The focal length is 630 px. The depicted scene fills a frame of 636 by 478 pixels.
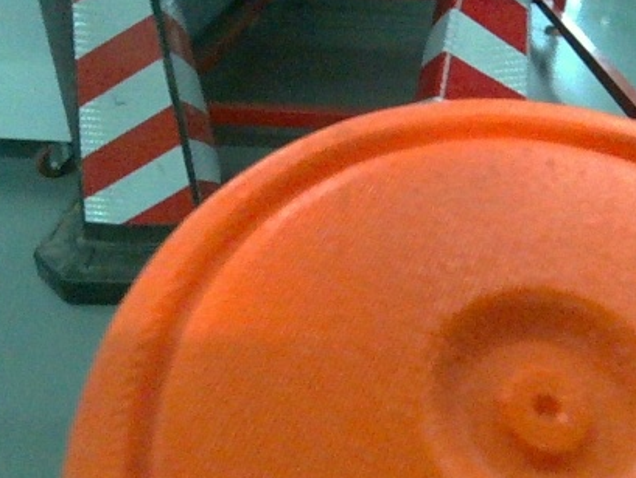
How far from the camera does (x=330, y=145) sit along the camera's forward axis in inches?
3.74

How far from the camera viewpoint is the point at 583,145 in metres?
0.09

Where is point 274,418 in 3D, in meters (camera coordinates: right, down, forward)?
(-0.005, 0.022, 0.079)

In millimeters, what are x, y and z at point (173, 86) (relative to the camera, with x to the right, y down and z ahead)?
(-210, -223, 929)

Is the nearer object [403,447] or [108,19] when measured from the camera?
[403,447]

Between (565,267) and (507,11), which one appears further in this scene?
(507,11)

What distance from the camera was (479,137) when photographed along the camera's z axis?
0.305 feet

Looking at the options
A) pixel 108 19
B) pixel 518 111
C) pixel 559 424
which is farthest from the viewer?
pixel 108 19

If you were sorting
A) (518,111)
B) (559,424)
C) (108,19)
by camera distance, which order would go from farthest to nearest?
1. (108,19)
2. (518,111)
3. (559,424)

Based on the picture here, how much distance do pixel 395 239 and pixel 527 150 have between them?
0.082ft

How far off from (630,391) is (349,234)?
0.133ft

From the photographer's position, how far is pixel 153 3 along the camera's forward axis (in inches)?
34.37

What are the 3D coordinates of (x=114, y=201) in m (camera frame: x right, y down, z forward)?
(-0.315, -0.059, 1.002)

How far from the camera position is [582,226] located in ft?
0.27

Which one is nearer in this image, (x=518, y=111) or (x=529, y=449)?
(x=529, y=449)

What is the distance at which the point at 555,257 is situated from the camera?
0.259ft

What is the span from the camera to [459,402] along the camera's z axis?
74mm

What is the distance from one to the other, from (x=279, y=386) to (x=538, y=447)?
32mm

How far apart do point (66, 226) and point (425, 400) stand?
1104 mm

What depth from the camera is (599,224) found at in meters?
0.08

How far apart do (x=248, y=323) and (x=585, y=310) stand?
43 millimetres

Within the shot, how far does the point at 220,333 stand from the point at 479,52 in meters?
0.90

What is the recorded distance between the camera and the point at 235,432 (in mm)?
79
